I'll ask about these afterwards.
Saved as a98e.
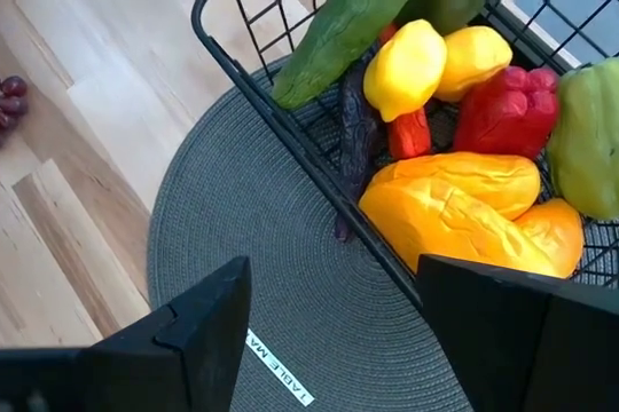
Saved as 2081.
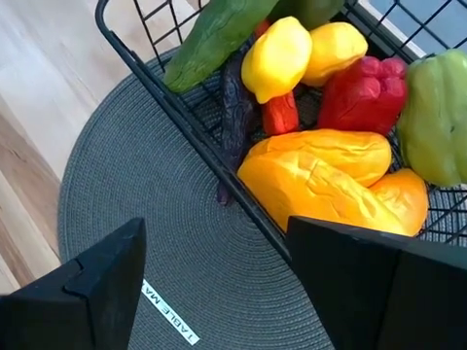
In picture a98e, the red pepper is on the right.
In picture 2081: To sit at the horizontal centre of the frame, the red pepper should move left.
